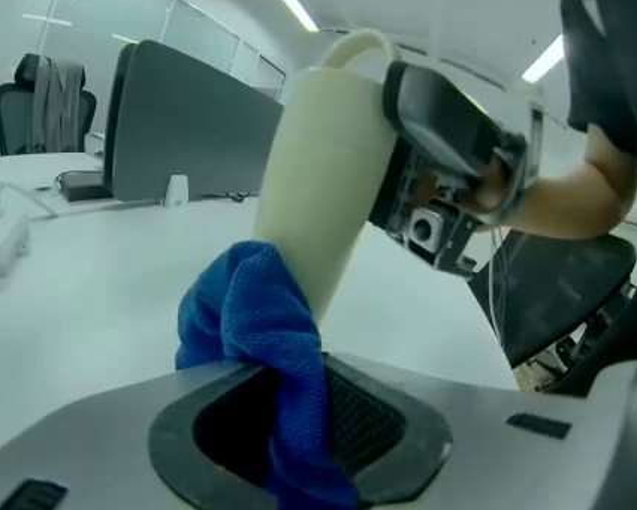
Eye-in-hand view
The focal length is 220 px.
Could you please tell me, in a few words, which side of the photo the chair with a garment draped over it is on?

On the left side

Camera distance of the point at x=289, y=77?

Around 342.5 cm.

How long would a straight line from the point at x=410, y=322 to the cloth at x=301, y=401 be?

roughly 23.1 cm

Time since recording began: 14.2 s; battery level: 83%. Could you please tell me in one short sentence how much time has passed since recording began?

14.2 s have passed since recording began.

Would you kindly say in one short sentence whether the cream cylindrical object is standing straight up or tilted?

The cream cylindrical object is tilted.

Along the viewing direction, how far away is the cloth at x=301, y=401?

Estimated at 8.5 cm.

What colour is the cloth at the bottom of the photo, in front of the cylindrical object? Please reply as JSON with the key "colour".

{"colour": "blue"}

